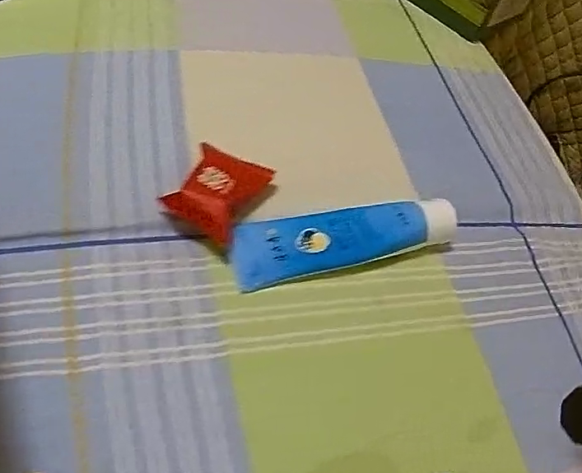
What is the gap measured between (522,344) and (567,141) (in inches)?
28.02

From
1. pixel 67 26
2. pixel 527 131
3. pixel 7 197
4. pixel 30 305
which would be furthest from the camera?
pixel 527 131

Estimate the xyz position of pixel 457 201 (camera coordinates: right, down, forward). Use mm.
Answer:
(115, -26, 415)

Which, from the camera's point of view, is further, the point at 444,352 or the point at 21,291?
the point at 444,352

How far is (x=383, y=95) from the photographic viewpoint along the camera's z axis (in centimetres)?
46.8

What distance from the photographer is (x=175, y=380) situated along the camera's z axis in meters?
0.286

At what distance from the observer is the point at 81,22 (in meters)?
0.442

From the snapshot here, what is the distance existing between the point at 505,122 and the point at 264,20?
0.216 meters

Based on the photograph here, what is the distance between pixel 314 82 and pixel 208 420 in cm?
27.7

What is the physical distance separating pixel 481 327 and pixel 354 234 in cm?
9.5

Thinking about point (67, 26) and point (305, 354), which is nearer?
point (305, 354)

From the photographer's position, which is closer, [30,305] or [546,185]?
[30,305]

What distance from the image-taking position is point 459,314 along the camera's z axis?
0.355 metres

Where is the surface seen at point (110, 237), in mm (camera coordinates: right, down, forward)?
(-98, -1, 328)

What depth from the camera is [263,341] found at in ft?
1.021

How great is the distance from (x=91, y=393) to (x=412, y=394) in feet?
0.538

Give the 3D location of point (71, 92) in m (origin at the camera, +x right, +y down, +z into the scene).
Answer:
(-0.146, -0.102, 0.391)

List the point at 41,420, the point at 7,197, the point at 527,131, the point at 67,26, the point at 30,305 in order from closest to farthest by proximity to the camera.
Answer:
1. the point at 41,420
2. the point at 30,305
3. the point at 7,197
4. the point at 67,26
5. the point at 527,131

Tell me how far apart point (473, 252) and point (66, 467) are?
27.9cm

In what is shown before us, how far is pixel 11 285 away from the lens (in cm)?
29.5

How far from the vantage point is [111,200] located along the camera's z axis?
1.126ft

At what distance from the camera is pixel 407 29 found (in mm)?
546

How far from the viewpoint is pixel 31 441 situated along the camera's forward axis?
24.8cm
